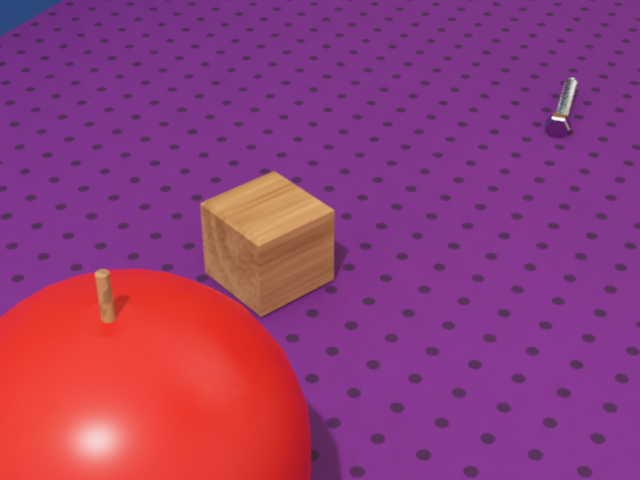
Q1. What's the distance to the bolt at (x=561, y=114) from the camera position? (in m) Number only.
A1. 0.379

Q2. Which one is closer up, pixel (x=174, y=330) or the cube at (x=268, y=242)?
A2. pixel (x=174, y=330)

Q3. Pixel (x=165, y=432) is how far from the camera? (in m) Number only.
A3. 0.182

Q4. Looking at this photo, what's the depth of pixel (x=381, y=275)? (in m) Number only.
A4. 0.316

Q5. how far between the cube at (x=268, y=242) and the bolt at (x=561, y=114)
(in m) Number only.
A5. 0.141

